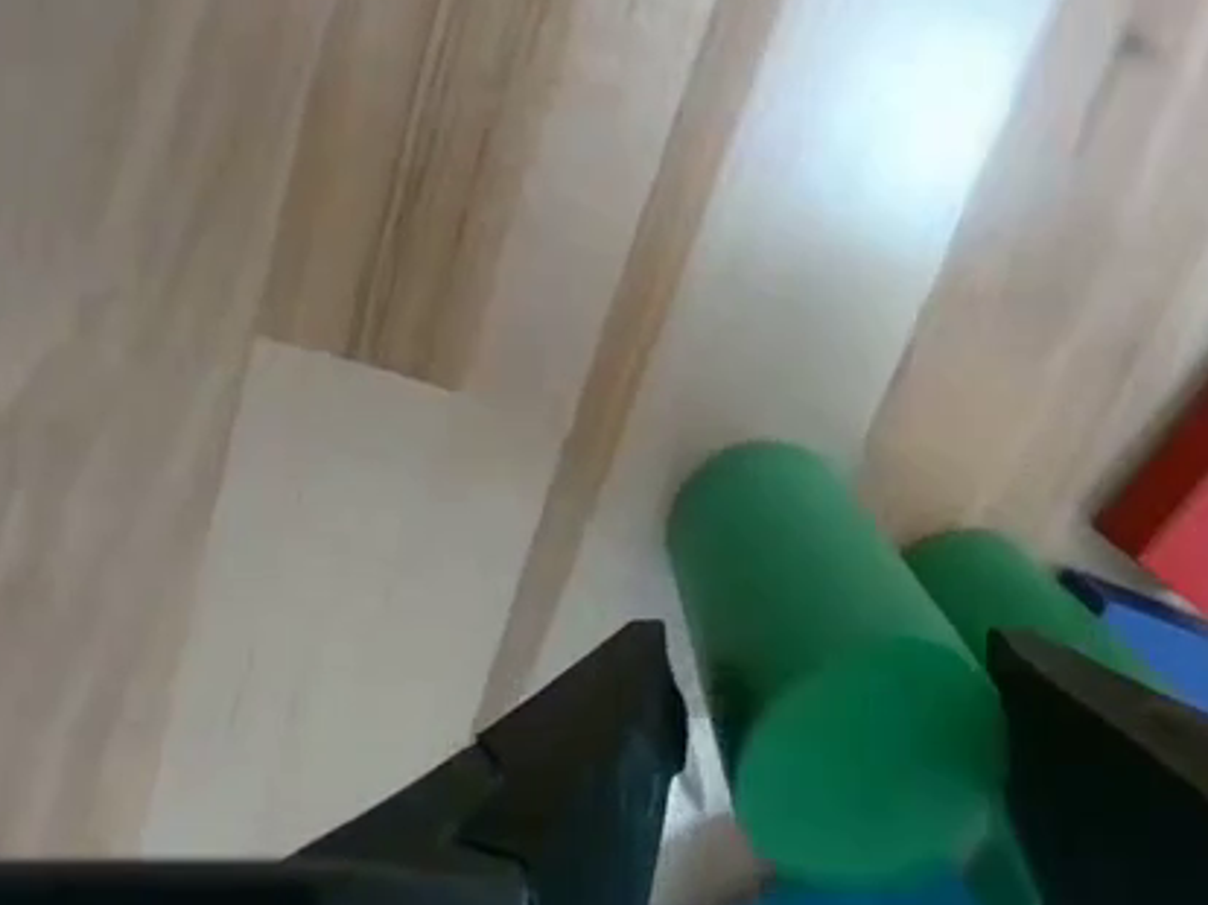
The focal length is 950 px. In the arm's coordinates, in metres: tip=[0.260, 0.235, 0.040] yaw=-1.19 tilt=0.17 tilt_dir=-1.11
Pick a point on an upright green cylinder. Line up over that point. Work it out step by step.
Upright green cylinder: pixel (853, 737)
Where the gripper would land: (838, 661)
Gap right in the image: about -0.003 m
Gap up in the image: about 0.002 m
Image right, in the arm's axes = (cos(yaw), sin(yaw)) = (cos(-1.19), sin(-1.19)) = (0.372, -0.928)
Image up, in the arm's axes = (-sin(yaw), cos(yaw)) = (0.928, 0.372)
Move = gap right * image right + gap up * image up = -0.003 * (0.372, -0.928) + 0.002 * (0.928, 0.372) = (0.001, 0.004) m
Target = tip + move = (0.260, 0.235) + (0.001, 0.004) = (0.261, 0.239) m
Length of the move = sqrt(0.001^2 + 0.004^2) = 0.004 m
Lined up before the move (within 0.02 m)? 0.004 < 0.02, so yes
